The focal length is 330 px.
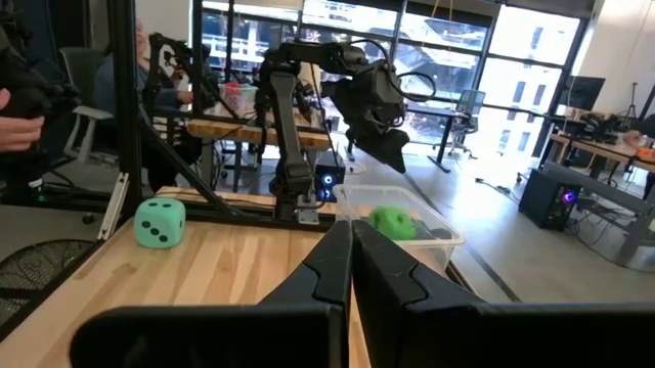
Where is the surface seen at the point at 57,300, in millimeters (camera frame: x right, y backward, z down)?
(-416, -509, 187)

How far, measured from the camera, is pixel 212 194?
2.569ft

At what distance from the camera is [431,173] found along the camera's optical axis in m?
4.281

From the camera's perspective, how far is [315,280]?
66 millimetres

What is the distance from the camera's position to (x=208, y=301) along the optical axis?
555 millimetres

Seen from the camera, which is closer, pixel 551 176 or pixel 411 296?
pixel 411 296

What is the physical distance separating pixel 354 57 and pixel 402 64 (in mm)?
4610

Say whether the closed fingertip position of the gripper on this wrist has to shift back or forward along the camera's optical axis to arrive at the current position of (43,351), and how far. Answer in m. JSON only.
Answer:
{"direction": "forward", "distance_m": 0.319}

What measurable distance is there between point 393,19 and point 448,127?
5.599 ft

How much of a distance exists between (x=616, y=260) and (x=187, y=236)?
10.838ft

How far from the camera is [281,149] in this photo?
790 mm

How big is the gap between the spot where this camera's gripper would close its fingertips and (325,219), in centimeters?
75.8

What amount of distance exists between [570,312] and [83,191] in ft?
3.212

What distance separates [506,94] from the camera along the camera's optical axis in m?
4.922

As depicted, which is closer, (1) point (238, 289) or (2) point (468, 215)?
(1) point (238, 289)

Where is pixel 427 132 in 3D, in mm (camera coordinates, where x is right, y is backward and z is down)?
(1469, -4815, -691)

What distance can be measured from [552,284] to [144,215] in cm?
253.4

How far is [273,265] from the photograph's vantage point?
0.677 m

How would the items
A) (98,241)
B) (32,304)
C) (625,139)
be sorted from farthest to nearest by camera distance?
(625,139) > (98,241) > (32,304)

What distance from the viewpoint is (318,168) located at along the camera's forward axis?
8.062ft

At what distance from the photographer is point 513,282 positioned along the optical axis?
85.99 inches

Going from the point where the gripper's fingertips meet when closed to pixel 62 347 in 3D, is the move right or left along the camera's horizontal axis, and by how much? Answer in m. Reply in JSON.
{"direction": "left", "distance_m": 0.360}

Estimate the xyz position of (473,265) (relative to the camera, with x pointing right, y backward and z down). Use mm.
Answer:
(1041, -2334, 603)

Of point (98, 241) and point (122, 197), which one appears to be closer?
point (98, 241)

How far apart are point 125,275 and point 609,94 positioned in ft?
16.249

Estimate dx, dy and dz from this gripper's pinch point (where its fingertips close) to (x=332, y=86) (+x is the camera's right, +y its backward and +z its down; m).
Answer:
(0.001, -0.509, -0.193)

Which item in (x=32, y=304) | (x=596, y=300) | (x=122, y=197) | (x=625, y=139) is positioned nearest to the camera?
(x=32, y=304)
